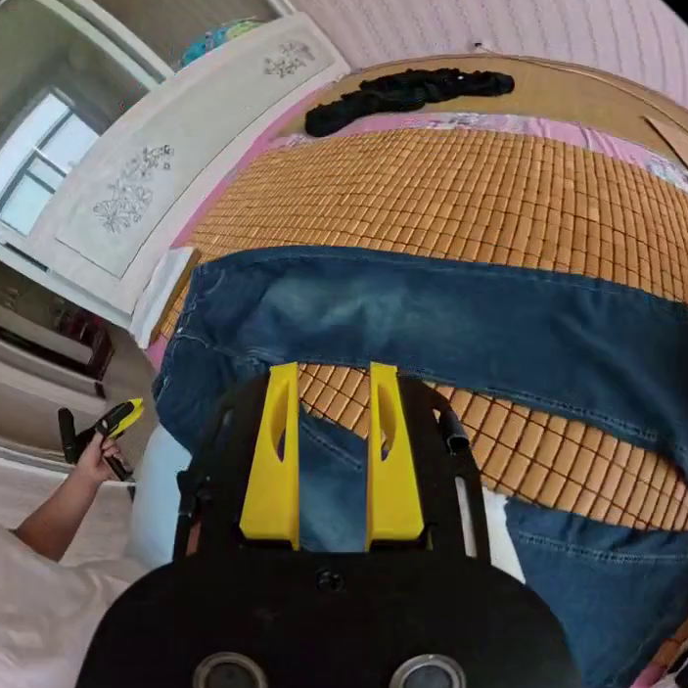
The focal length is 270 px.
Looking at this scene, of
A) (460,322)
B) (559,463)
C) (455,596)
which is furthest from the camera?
(460,322)

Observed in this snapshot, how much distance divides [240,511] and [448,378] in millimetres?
233

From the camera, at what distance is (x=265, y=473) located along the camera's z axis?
69 mm

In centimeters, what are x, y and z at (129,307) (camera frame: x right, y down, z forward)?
(-96.7, -18.4, 100.6)

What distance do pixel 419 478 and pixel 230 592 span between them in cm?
5.4

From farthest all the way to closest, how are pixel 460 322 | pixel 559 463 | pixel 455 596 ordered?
pixel 460 322
pixel 559 463
pixel 455 596

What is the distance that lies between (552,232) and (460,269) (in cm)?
15.4

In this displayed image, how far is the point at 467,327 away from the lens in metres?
0.263

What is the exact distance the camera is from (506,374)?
23.0 centimetres

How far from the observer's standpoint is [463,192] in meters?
0.365

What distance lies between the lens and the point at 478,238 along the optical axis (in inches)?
12.53

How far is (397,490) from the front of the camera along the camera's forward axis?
0.065 metres

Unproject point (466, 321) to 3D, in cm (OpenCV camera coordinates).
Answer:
(12.5, -2.4, 26.5)

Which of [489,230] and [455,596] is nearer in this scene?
[455,596]

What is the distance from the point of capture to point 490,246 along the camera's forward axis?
306 millimetres

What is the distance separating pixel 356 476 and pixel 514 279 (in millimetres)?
261

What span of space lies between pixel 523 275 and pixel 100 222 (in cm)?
135.6

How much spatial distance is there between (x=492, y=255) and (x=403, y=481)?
320mm

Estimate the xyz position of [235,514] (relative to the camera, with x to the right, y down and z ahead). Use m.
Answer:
(-0.027, 0.042, 0.057)

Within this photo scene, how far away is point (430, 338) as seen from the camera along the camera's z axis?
27.6 centimetres

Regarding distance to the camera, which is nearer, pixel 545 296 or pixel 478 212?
pixel 545 296

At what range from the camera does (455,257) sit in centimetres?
32.0
